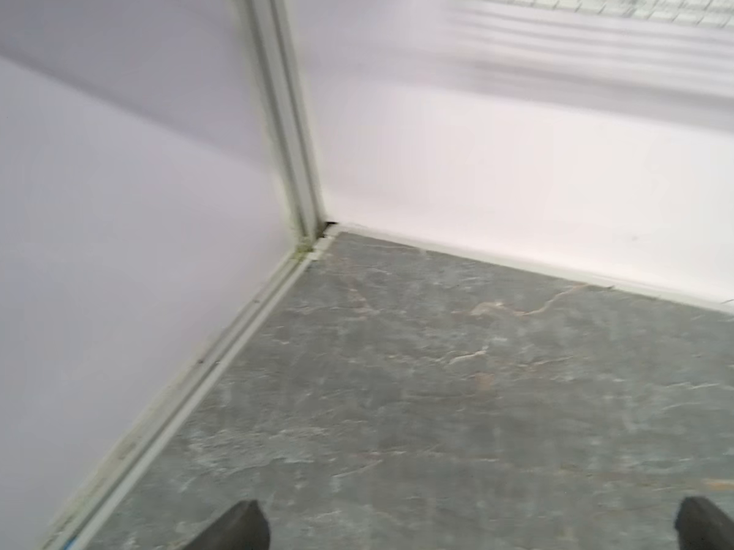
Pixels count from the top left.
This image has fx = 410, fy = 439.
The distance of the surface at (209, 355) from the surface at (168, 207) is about 0.131 metres.
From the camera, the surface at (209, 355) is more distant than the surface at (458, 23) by 0.063 metres.
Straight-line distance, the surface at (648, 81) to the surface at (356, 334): 0.343 metres.
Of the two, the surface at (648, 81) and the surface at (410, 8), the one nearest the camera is the surface at (648, 81).
